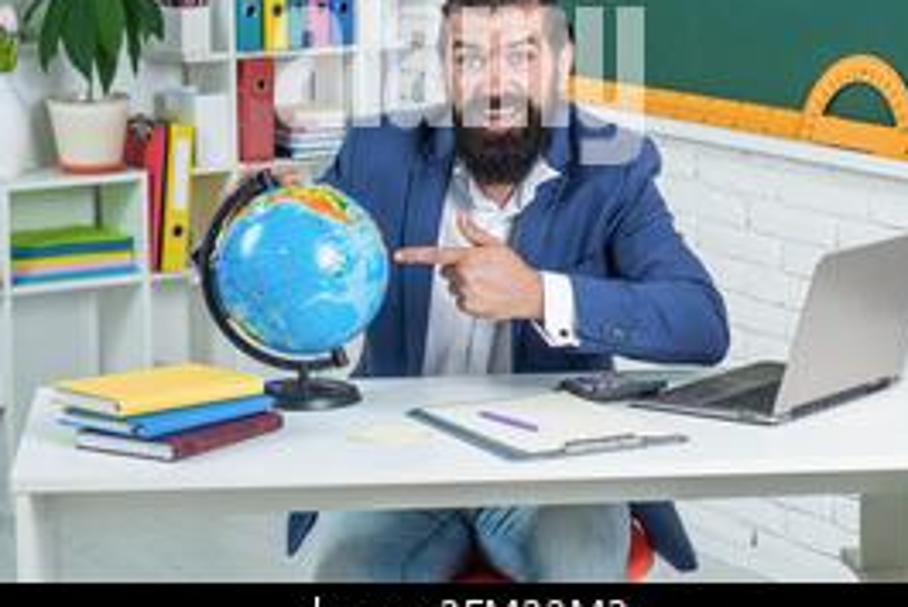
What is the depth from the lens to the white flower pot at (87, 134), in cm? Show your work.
Opposite edges: (46, 117), (129, 117)
True span across the line of sight ~ 19.2 cm
Apparent span = 129 - 46 = 83 px
Focal length ~ 2370 px
Depth = focal length * true span / apparent span = 2370 * 19.2 / 83 = 548.2 cm
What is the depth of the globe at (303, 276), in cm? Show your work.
Opposite edges: (292, 181), (292, 410)
True span across the line of sight ~ 30.1 cm
Apparent span = 410 - 181 = 229 px
Depth = focal length * true span / apparent span = 2370 * 30.1 / 229 = 311.5 cm
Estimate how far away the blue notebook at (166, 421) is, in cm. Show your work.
Opposite edges: (57, 422), (274, 409)
True span across the line of sight ~ 27.8 cm
Apparent span = sqrt((274 - 57)**2 + (422 - 409)**2) = 217 px
Depth = focal length * true span / apparent span = 2370 * 27.8 / 217 = 303.6 cm
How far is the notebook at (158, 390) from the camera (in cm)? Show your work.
Opposite edges: (62, 406), (261, 377)
True span across the line of sight ~ 26.1 cm
Apparent span = sqrt((261 - 62)**2 + (406 - 377)**2) = 201 px
Depth = focal length * true span / apparent span = 2370 * 26.1 / 201 = 307.7 cm
